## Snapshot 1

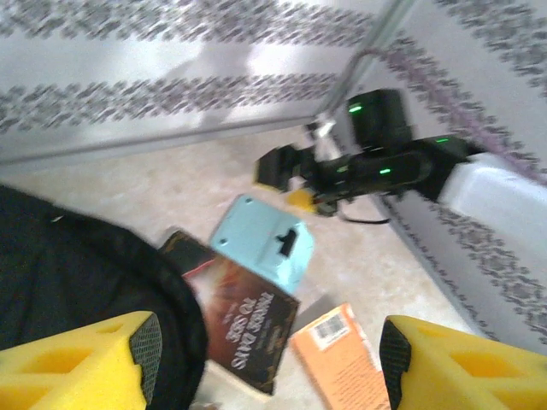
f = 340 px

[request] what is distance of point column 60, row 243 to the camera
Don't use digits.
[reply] thirty-three centimetres
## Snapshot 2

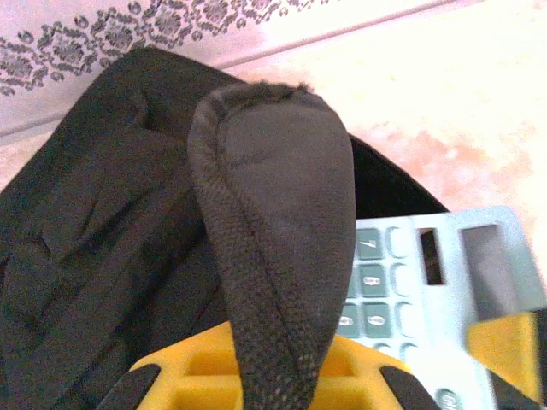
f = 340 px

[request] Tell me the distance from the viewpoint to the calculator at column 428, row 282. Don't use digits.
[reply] eighteen centimetres
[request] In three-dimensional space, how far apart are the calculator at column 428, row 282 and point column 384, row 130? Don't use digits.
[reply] twenty-eight centimetres
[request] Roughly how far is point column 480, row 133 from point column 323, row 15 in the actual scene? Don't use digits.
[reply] twenty-six centimetres
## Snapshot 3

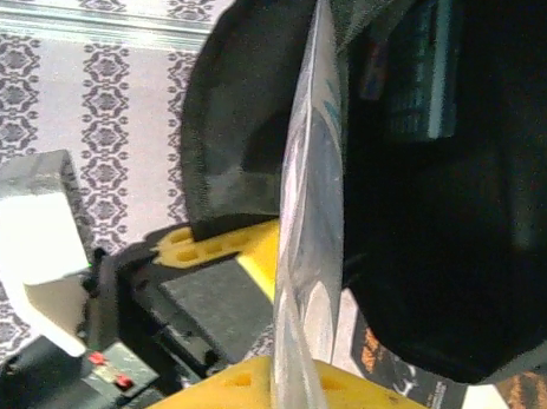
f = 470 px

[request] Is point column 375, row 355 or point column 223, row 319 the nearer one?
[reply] point column 223, row 319
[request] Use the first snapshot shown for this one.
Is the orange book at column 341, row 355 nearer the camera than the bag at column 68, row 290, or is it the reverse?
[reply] the bag
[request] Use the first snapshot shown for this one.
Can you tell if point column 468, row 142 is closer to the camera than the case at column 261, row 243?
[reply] yes
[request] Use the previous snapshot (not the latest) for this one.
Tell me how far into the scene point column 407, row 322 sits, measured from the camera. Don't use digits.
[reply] eighteen centimetres
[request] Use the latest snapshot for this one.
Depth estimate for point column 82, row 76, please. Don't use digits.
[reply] seventy-six centimetres
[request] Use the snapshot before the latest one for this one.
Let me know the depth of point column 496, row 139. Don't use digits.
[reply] forty-one centimetres
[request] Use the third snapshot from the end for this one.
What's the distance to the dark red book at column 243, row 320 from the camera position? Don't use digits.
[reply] forty-four centimetres
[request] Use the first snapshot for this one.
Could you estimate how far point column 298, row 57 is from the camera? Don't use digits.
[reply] sixty-two centimetres
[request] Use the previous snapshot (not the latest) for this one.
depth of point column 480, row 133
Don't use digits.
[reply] forty-one centimetres
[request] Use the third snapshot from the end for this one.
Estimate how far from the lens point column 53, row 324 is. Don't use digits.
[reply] twenty-nine centimetres
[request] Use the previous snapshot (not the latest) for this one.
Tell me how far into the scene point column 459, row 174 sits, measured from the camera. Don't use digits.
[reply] thirty-nine centimetres
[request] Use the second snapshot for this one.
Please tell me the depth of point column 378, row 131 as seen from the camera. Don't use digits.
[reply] forty-two centimetres
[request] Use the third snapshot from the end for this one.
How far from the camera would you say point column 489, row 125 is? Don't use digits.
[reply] fifty-seven centimetres
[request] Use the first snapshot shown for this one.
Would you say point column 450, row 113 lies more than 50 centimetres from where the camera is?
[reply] yes
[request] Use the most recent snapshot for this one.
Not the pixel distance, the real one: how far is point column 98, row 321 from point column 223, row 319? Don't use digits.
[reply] five centimetres
